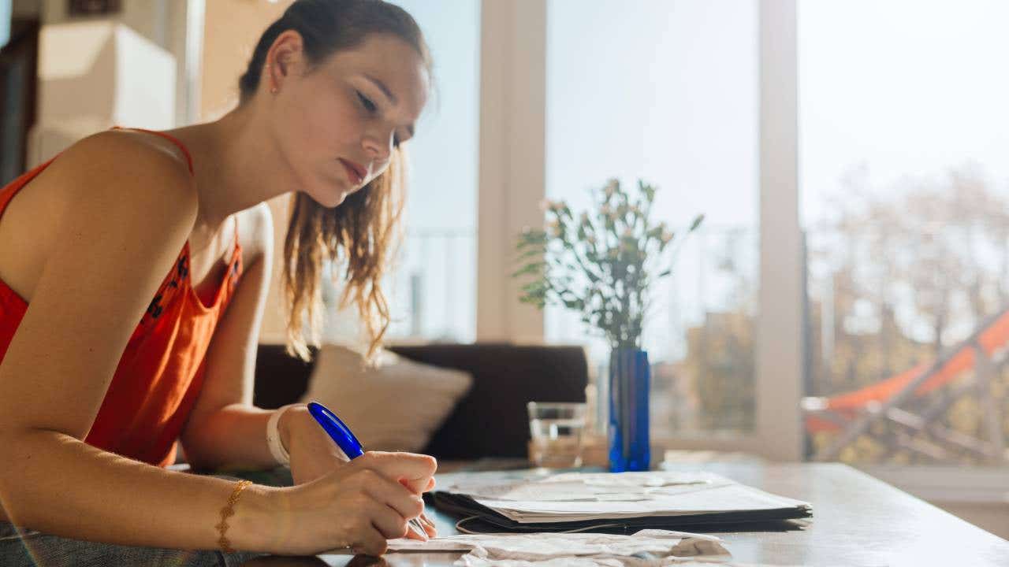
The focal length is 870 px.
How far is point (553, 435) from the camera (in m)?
1.459
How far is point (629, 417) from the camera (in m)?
1.360
